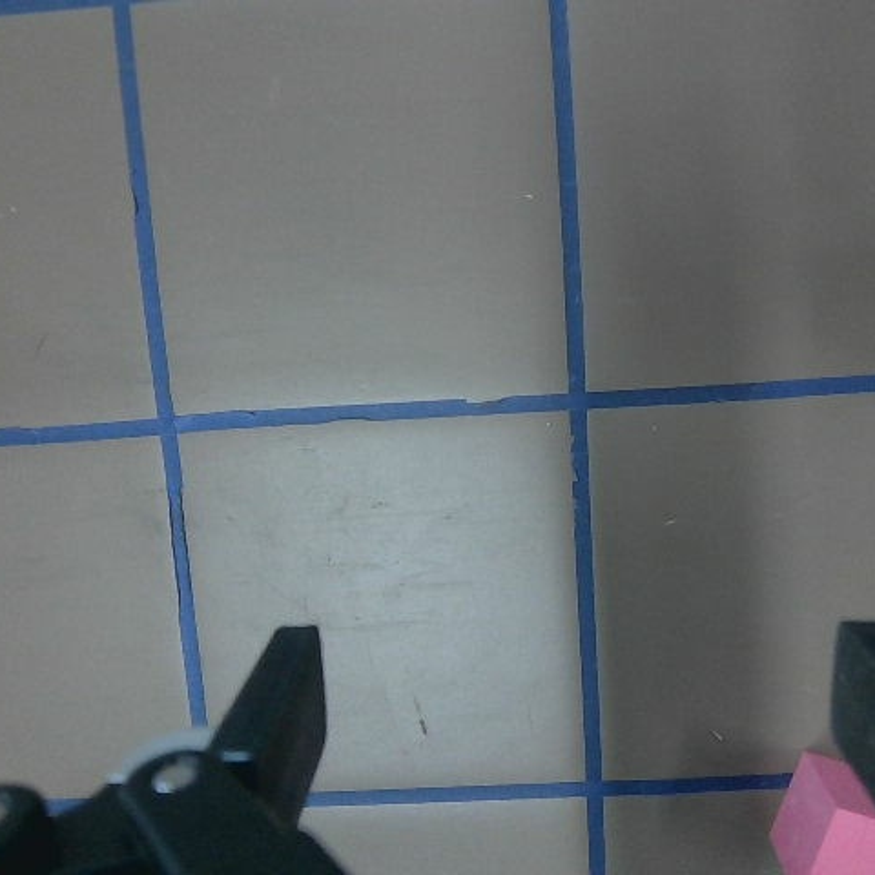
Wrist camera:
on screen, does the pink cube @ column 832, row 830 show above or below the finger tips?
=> The pink cube @ column 832, row 830 appears below the finger tips in the camera image.
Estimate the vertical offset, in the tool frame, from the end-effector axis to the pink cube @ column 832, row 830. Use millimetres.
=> It's 226 millimetres down in the gripper's frame.
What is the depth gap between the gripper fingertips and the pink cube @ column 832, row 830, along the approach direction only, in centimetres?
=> Roughly 25.2 centimetres.
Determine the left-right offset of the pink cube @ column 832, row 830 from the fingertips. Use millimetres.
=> About 149 millimetres to the right.
